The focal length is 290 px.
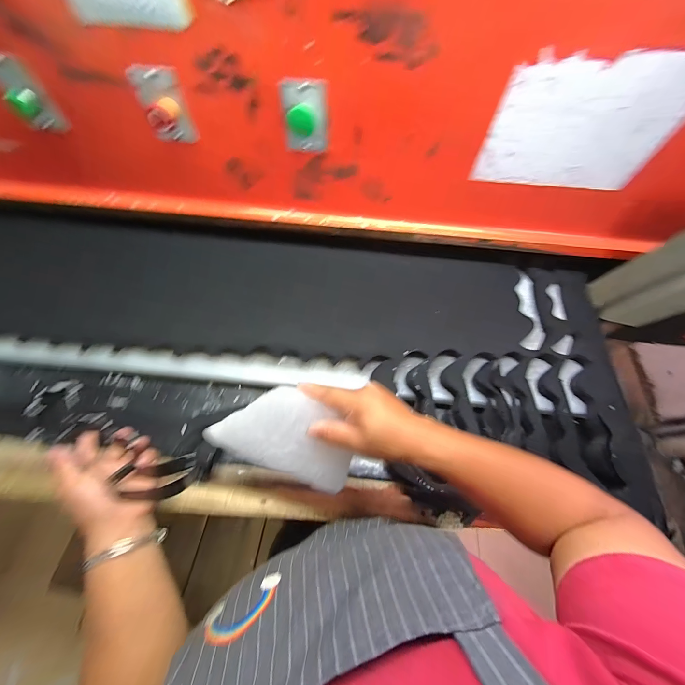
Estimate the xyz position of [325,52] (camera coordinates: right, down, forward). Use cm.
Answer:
(-2.1, -36.6, 36.4)

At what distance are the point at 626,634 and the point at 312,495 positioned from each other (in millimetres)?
354

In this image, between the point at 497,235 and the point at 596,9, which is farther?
the point at 497,235

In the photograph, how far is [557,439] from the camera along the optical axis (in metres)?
0.494

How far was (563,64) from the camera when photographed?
0.352 m

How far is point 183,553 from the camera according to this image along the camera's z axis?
1103mm

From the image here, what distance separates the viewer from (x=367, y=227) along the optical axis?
577 mm

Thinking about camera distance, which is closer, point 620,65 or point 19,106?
point 620,65

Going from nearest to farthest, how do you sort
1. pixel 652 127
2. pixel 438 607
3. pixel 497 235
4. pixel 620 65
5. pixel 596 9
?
pixel 438 607 < pixel 596 9 < pixel 620 65 < pixel 652 127 < pixel 497 235

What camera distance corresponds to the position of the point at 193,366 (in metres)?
0.528

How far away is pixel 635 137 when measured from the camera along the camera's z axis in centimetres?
41.8

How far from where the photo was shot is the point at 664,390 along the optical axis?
147.3cm

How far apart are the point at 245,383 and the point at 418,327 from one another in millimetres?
416

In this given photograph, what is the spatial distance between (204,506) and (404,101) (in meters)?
0.644

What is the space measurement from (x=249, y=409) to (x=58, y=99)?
0.576m

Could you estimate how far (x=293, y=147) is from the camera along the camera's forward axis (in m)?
0.466

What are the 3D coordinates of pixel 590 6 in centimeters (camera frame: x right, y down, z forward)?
(26.6, -36.0, 31.0)

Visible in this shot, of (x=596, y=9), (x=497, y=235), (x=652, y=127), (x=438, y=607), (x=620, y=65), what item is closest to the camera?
(x=438, y=607)

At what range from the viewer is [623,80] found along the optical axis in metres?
0.360

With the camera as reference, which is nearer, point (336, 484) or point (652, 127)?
point (336, 484)

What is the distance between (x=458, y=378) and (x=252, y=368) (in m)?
0.377

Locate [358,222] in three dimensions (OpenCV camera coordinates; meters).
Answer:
(0.032, -0.241, 0.580)

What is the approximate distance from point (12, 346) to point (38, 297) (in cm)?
41.4
